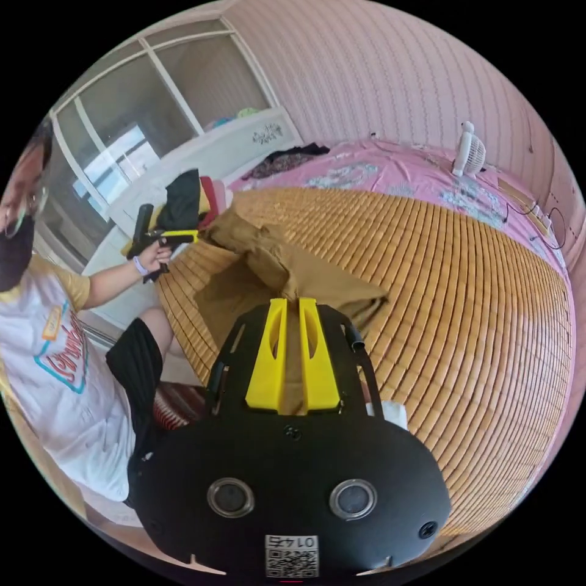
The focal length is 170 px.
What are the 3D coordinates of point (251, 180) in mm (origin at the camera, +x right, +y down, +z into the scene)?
(-307, -836, 1017)

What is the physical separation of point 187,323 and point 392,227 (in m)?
0.61

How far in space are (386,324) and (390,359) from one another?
61 mm

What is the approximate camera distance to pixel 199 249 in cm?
64.5

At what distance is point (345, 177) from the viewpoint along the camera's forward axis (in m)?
0.62

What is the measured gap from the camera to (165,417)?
29.6cm

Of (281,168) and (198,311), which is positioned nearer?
(198,311)

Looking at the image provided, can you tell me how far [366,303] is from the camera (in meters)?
0.28

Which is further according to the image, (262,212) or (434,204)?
(262,212)

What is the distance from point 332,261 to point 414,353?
0.26 metres

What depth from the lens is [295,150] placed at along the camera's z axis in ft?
3.33

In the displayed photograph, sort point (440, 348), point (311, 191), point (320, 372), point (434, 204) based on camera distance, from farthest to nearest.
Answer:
point (311, 191)
point (434, 204)
point (440, 348)
point (320, 372)

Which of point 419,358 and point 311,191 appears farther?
point 311,191

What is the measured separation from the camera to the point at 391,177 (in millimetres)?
525

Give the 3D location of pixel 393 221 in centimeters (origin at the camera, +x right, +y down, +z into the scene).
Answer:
(26.4, -20.6, 38.6)

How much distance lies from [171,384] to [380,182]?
107.1cm

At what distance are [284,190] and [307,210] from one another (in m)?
0.27

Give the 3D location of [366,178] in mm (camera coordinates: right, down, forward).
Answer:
(295, -493, 563)

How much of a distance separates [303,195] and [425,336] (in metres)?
0.65

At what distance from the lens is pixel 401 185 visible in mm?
478

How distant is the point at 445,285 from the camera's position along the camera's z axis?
0.26 m

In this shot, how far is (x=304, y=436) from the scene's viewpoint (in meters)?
0.04

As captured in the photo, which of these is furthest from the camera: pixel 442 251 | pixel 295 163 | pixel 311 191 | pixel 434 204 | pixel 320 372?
pixel 295 163
